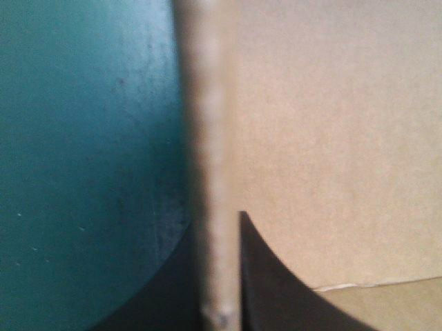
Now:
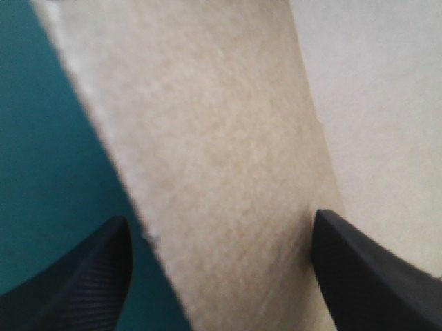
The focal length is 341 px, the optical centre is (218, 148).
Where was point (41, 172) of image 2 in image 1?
[43, 118]
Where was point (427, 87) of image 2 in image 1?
[371, 111]
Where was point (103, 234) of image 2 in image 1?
on the gripper
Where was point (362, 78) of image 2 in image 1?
[325, 94]
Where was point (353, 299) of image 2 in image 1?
on the gripper
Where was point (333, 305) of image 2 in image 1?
on the gripper
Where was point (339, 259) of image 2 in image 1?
on the gripper
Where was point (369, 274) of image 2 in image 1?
on the gripper
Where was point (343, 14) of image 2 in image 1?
[318, 42]
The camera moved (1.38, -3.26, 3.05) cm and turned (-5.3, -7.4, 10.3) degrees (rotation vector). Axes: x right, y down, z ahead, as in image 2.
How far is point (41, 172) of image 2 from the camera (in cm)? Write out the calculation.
Match in image 1: (43, 118)
Lens distortion: small
Without the rotation = (43, 118) rotated by (5.3, 7.4, -10.3) degrees = (89, 115)
Disparity in y = 115 - 172 = -57 px
Pixels from centre = 115 - 148 = -33 px
Depth = (focal length × move down - pixels from centre × move ahead) / disparity = (341 × (-3.26) - (-33) × 3.05) / (-57) = (-1111.66 - (-100.65)) / (-57) = -1011.01 / (-57) = 17.7 cm
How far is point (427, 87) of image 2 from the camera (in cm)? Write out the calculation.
Match in image 1: (371, 111)
Lens distortion: small
Without the rotation = (371, 111) rotated by (5.3, 7.4, -10.3) degrees = (418, 41)
Disparity in y = 41 - 87 = -46 px
Pixels from centre = 41 - 148 = -107 px
Depth = (focal length × move down - pixels from centre × move ahead) / disparity = (341 × (-3.26) - (-107) × 3.05) / (-46) = (-1111.66 - (-326.35)) / (-46) = -785.31 / (-46) = 17.1 cm
